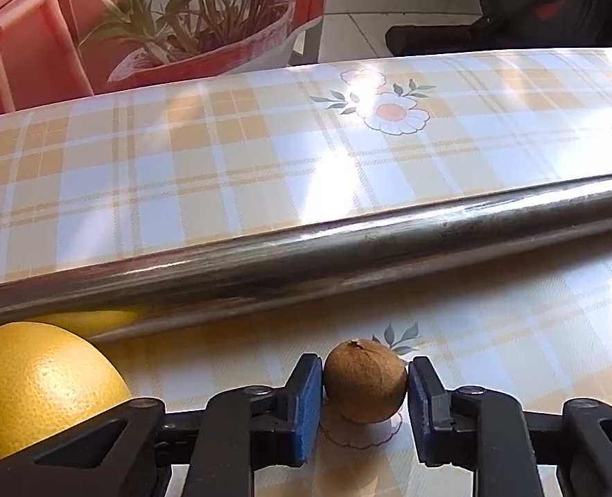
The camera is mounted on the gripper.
**Question:** how much deeper in the frame is the small brown fruit located at [365, 391] than the large yellow citrus located at [32, 393]
Give it in inches. Answer in JSON.
**Answer:** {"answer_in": 1.3}

**Question:** how much deeper in the frame is the long steel pole located at [372, 247] than point [77, 482]
Give it in inches. Answer in JSON.
**Answer:** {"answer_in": 4.6}

**Question:** how much deeper in the frame is point [326, 311] than point [86, 445]
Give it in inches. Answer in JSON.
**Answer:** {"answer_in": 4.3}

**Question:** how much deeper in the frame is point [173, 120] than point [55, 260]
Give it in inches. Answer in JSON.
**Answer:** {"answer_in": 2.4}

**Question:** how much deeper in the frame is point [510, 120] than point [272, 177]
Give it in inches. Answer in JSON.
**Answer:** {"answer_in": 1.7}

**Question:** If you stretched a string from the large yellow citrus located at [32, 393] straight to the long steel pole located at [372, 247], how long would it be, in inches? Answer in JSON.
**Answer:** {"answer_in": 4.8}

**Question:** need distance the small brown fruit located at [365, 391] to point [77, 482]
Give it in inches. Answer in JSON.
**Answer:** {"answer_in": 3.7}

**Question:** How far are point [510, 120] and point [86, 445] from each other, in inches? Answer in JSON.
**Answer:** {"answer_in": 10.9}

